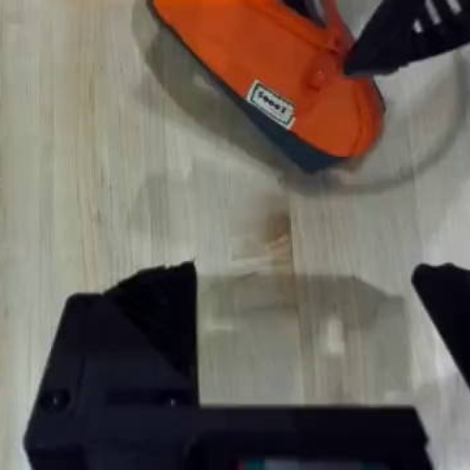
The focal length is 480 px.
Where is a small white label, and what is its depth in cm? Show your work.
Position in the image: (264, 98)
Endpoints: (249, 89), (295, 120)
Size in the image = sqrt((295 - 249)^2 + (120 - 89)^2) = 55 px
Physical size: about 3.8 cm
Depth = focal length * physical size / size in the image = 480 * 3.8 / 55 = 33.2 cm
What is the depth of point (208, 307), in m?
0.351
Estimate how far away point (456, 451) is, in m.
0.322
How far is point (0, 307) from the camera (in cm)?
36.9
